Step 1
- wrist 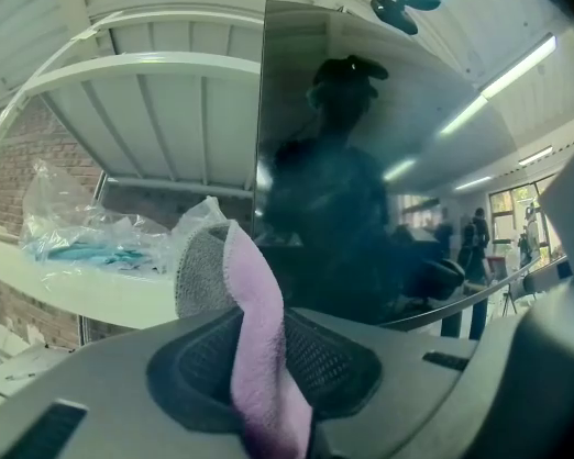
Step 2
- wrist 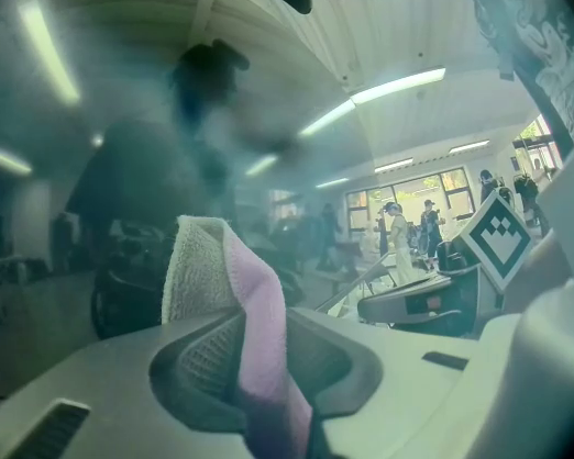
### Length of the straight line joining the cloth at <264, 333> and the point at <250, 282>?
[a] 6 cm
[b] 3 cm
[b]

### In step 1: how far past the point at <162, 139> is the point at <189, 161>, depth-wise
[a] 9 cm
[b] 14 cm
[b]

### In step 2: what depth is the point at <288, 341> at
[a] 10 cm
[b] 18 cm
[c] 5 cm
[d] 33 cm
[a]

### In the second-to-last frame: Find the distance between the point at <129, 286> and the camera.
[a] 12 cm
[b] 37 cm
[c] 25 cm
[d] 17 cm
[a]

